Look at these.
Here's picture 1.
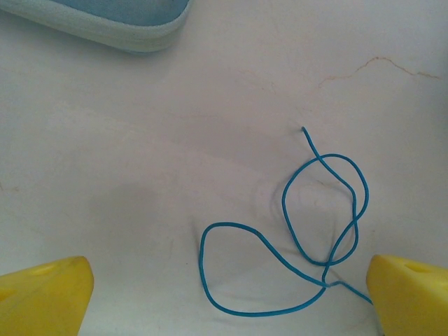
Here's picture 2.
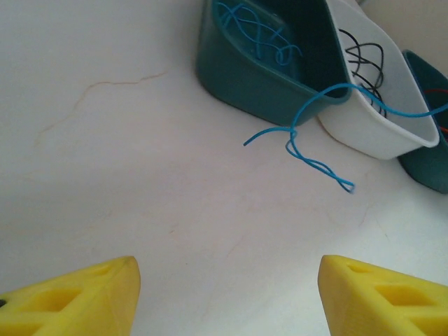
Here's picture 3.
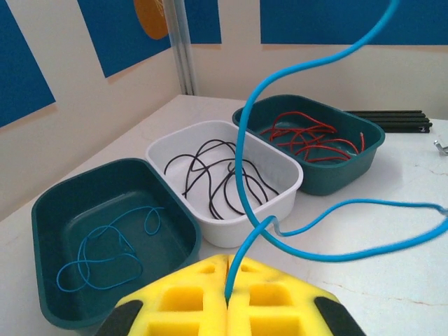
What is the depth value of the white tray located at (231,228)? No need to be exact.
About 0.31 m from the camera.
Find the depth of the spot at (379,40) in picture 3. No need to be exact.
About 0.58 m from the camera.
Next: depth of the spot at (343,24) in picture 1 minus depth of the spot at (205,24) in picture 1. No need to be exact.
Something like 0.04 m.
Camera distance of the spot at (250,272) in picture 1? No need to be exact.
Somewhere near 0.15 m.
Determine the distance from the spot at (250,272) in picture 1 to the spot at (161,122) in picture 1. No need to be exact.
Close to 0.10 m.
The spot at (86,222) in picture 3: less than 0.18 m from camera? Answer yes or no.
no
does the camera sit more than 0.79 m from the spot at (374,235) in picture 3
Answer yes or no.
no
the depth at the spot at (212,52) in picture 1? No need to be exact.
It's 0.16 m away.
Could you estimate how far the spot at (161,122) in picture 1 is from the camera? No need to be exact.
I'd estimate 0.15 m.
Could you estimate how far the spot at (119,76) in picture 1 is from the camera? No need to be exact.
The depth is 0.14 m.
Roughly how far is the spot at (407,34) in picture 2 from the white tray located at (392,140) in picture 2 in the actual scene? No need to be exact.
Roughly 0.53 m in a straight line.
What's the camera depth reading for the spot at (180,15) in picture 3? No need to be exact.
0.73 m, roughly.
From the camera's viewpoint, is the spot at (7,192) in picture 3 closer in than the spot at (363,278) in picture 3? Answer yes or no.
no
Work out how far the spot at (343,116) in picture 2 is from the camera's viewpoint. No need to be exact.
Looks like 0.31 m.
